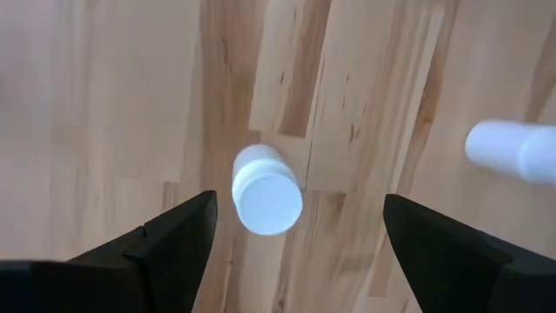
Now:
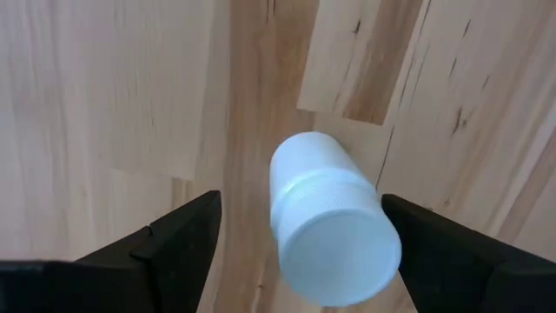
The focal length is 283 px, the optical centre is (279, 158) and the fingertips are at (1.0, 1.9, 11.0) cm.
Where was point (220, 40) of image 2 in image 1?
[196, 87]
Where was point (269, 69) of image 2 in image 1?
[228, 105]
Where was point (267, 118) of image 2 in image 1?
[229, 137]
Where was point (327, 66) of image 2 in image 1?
[265, 102]
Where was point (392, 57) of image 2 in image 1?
[305, 97]
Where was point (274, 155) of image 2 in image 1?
[235, 161]
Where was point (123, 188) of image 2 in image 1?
[127, 191]
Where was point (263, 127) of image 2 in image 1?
[226, 143]
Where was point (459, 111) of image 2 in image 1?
[352, 127]
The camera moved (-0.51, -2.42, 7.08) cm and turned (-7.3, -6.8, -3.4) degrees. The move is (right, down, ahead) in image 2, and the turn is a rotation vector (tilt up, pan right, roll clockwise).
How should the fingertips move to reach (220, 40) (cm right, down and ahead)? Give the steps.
Same point in image 1: (196, 87)
Lens distortion: small
Corrected for the turn = (196, 87) rotated by (7.3, 6.8, 3.4) degrees = (234, 46)
Parallax in x = 234 - 220 = 14 px
Pixels from centre = 234 - 279 = -45 px
Depth = (focal length * move right - pixels from centre * move ahead) / parallax = (283 * (-0.51) - (-45) * 7.08) / 14 = (-144.33 - (-318.6)) / 14 = 174.27 / 14 = 12.4 cm
Right of the camera = (x - centre x) * depth / focal length = (220 - 279) * 12.4 / 283 = -2.6 cm
Down from the camera = (y - centre y) * depth / focal length = (40 - 158) * 12.4 / 283 = -5.2 cm
From the fingertips = (right, down, depth) - fingertips = (-2.6, -5.2, 12.4) - (1.0, 1.9, 11.0) = (-3.6, -7.1, 1.4) cm
Would the fingertips close on that exact spot? no
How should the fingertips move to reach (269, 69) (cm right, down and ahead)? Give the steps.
Same point in image 1: (228, 105)
Lens distortion: small
Corrected for the turn = (228, 105) rotated by (7.3, 6.8, 3.4) degrees = (265, 66)
Parallax in x = 265 - 269 = -4 px, too small to triangulate
Depth by eye: about 13.1 cm
Right of the camera = (x - centre x) * depth / focal length = (269 - 279) * 13.1 / 283 = -0.5 cm
Down from the camera = (y - centre y) * depth / focal length = (69 - 158) * 13.1 / 283 = -4.1 cm
From the fingertips = (right, down, depth) - fingertips = (-0.5, -4.1, 13.1) - (1.0, 1.9, 11.0) = (-1.5, -6.0, 2.1) cm
Would the fingertips close on that exact spot? no
